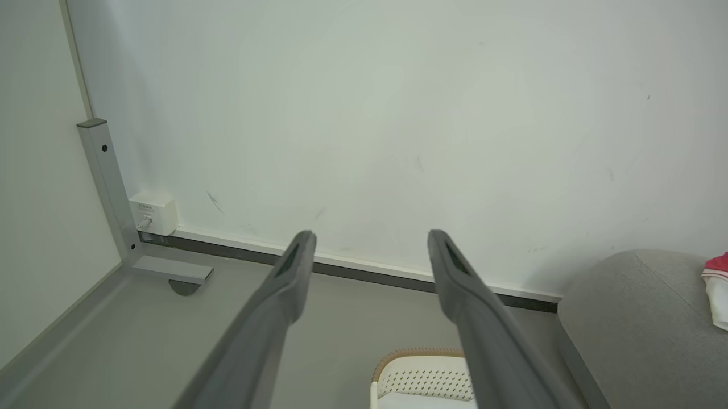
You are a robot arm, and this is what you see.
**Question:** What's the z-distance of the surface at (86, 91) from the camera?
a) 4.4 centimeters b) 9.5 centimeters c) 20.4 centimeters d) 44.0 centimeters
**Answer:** d

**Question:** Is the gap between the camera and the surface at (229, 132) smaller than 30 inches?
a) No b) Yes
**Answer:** b

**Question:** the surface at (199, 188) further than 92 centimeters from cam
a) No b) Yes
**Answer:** a

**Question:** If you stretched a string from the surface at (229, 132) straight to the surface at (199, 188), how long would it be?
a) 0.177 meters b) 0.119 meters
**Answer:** a

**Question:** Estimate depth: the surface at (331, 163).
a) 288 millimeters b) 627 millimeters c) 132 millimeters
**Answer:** b

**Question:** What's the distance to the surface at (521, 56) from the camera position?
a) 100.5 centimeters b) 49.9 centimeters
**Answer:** b

